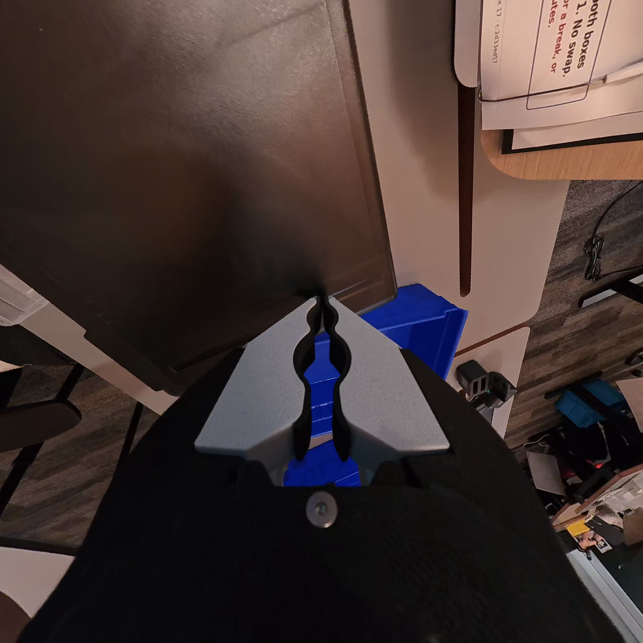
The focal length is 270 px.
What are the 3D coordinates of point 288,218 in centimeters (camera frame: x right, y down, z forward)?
(-1.5, -4.8, 12.4)

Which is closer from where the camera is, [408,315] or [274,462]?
[274,462]

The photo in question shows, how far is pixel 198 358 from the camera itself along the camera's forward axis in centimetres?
15.8

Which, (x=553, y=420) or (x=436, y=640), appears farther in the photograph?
(x=553, y=420)

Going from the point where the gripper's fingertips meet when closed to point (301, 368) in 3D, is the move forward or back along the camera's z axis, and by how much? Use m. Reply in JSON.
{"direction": "back", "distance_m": 0.049}

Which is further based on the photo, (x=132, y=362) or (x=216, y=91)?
(x=132, y=362)

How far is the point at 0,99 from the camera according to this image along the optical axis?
0.081 meters

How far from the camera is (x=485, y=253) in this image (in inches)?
17.46

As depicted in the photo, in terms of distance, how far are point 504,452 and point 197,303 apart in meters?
0.136

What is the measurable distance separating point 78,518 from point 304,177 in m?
2.898

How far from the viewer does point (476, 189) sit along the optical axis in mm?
372

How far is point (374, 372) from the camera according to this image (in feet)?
0.278

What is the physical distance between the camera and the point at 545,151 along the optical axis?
0.734 feet

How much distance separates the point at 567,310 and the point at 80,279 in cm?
250.8

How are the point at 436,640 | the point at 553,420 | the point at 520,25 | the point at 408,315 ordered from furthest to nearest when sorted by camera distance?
the point at 553,420 → the point at 408,315 → the point at 520,25 → the point at 436,640

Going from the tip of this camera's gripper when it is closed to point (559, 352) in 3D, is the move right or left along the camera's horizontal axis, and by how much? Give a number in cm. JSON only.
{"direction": "right", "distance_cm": 191.9}

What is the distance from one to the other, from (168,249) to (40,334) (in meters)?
0.368

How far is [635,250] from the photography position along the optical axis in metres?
1.657

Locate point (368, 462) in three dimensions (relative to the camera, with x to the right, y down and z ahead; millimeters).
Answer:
(12, 37, 71)

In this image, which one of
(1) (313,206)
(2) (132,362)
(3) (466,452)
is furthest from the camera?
(2) (132,362)

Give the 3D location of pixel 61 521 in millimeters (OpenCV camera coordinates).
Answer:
(-1828, 1405, 1894)

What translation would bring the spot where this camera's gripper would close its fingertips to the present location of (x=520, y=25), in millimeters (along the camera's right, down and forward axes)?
(130, -179, 24)

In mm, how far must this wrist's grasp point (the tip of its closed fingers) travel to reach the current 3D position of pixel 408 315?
246

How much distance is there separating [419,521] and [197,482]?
0.045m

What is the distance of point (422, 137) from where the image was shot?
0.316 meters

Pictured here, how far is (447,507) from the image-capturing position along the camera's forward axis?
50 millimetres

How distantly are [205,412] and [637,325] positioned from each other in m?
3.419
